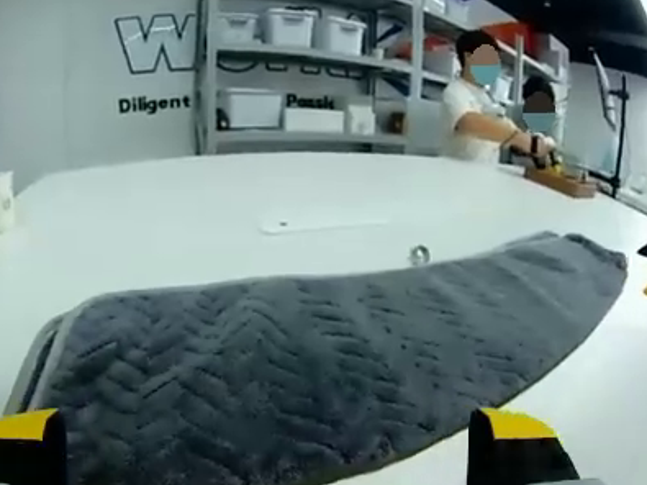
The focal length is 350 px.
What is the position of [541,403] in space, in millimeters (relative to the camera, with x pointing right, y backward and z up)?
(158, -189, -106)

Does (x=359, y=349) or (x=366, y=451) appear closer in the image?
(x=366, y=451)

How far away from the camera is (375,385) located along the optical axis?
18.7cm

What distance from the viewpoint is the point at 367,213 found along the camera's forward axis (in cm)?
52.4

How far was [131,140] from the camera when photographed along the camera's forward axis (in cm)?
216.6

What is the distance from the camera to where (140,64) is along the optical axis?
78.77 inches

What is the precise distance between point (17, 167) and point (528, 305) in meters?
2.71

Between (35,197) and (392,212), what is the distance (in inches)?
27.33

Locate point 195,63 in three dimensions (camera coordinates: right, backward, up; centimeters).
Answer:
(-88.3, -219.2, 134.3)

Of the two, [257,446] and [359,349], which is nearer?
[257,446]

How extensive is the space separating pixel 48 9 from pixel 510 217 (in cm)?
281.4

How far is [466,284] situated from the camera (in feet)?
1.07

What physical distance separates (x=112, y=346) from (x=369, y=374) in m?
0.16

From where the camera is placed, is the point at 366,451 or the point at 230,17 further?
the point at 230,17

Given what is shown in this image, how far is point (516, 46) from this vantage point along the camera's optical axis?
2.86m

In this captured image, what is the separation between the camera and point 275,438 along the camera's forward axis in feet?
0.47

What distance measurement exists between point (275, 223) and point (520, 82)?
366.1 cm

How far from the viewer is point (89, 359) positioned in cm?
16.4

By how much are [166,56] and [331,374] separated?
2612mm

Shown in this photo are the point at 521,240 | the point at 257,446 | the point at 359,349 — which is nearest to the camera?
the point at 257,446

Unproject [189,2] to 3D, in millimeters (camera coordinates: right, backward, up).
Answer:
(-897, -1986, 1811)

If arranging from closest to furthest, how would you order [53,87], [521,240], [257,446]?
[257,446] < [521,240] < [53,87]

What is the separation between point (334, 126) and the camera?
2.52m
